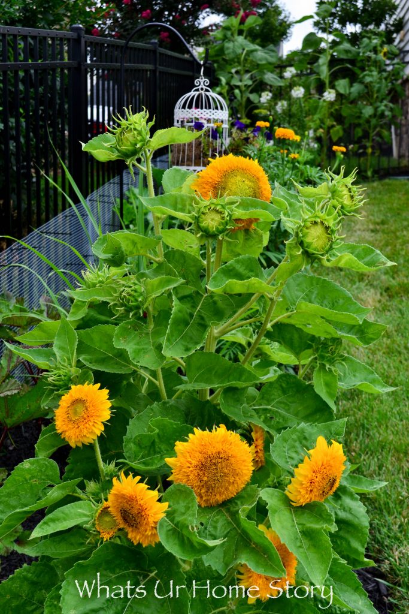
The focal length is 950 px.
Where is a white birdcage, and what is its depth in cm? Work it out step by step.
Pixel: (199, 120)
Edge pixels: (195, 170), (202, 68)
Size in pixels = √((202 − 195)² + (170 − 68)²) = 102 px
Physical size ≈ 40.5 cm
Depth = focal length × physical size ÷ size in pixels = 950 × 40.5 ÷ 102 = 377.2 cm
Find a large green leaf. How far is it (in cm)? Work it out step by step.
Pixel: (320, 299)
Edge pixels: (282, 290), (368, 312)
Size in pixels = √((368 − 282)² + (312 − 290)²) = 89 px
Physical size ≈ 12.9 cm
Depth = focal length × physical size ÷ size in pixels = 950 × 12.9 ÷ 89 = 137.7 cm
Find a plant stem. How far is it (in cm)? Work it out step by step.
Pixel: (151, 196)
Edge pixels: (146, 149), (160, 257)
Size in pixels = √((160 − 146)² + (257 − 149)²) = 109 px
Physical size ≈ 16.7 cm
Depth = focal length × physical size ÷ size in pixels = 950 × 16.7 ÷ 109 = 145.6 cm
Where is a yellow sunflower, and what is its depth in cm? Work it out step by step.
Pixel: (212, 464)
Edge pixels: (168, 464), (252, 463)
Size in pixels = √((252 − 168)² + (464 − 463)²) = 84 px
Physical size ≈ 11.5 cm
Depth = focal length × physical size ÷ size in pixels = 950 × 11.5 ÷ 84 = 130.1 cm
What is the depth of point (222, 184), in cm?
139.0
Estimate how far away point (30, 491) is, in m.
1.405
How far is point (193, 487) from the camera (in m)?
1.304
